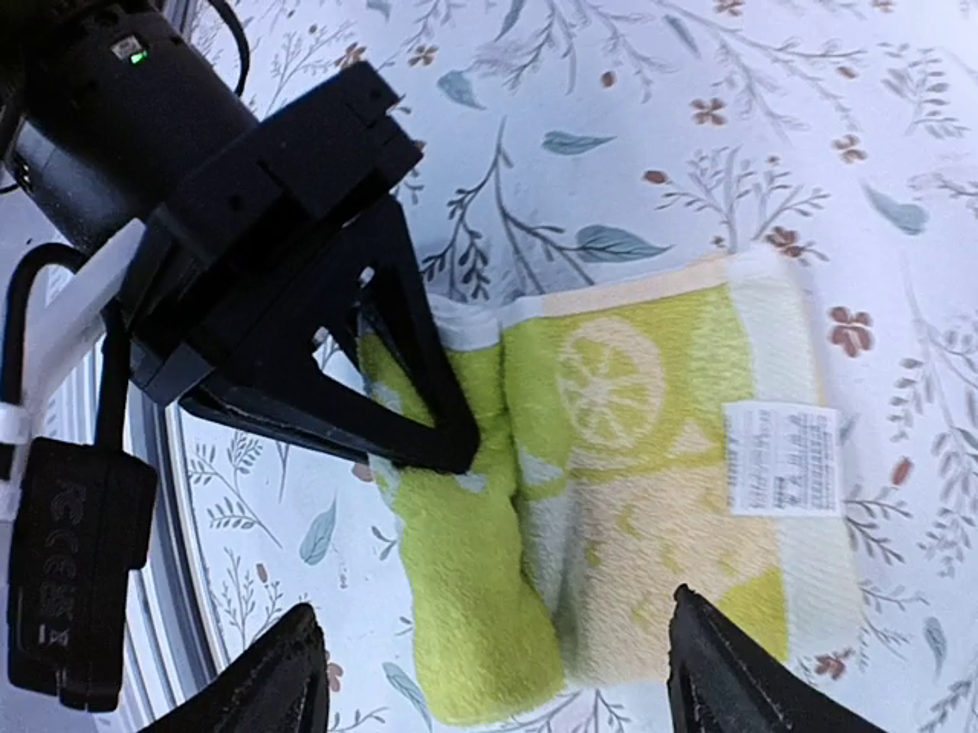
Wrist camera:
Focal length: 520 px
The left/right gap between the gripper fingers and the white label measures 79 millimetres to the right.
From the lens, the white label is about 127 millimetres away.
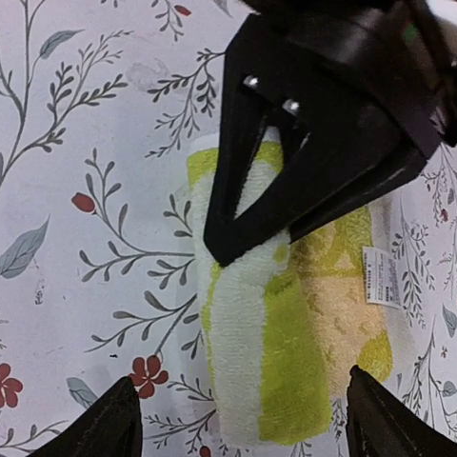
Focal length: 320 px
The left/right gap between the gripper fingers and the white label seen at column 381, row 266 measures 77 millimetres to the right.
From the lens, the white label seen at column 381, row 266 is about 165 millimetres away.
